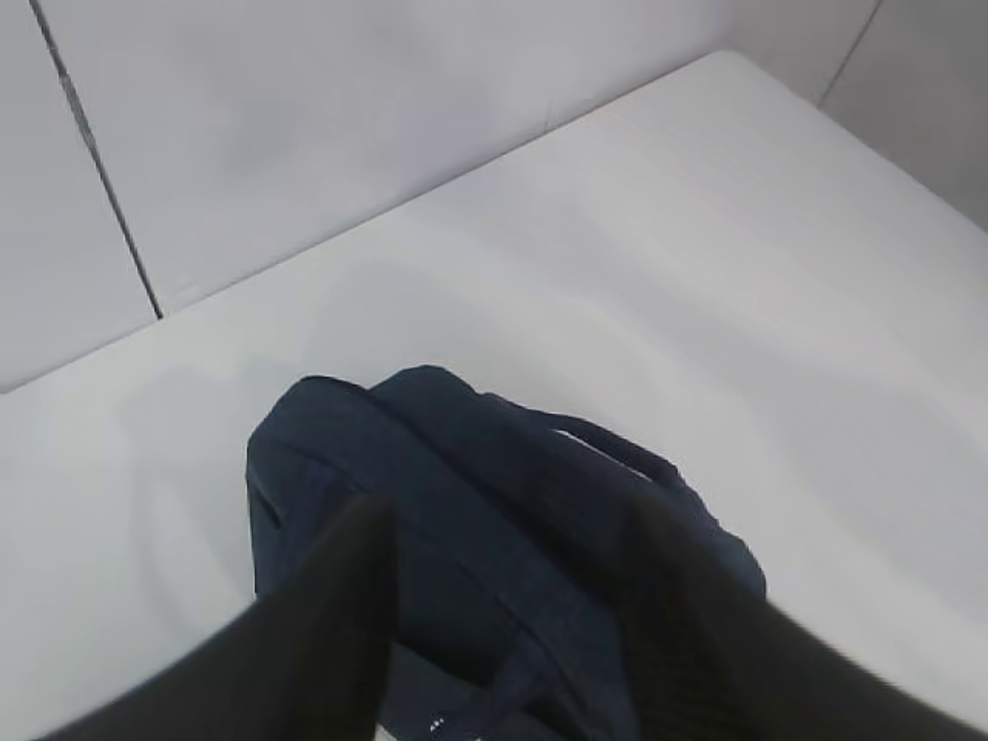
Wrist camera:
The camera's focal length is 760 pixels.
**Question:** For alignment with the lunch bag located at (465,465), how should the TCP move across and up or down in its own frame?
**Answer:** left: 15 mm, down: 88 mm

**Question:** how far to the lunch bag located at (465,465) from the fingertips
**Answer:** ~198 mm

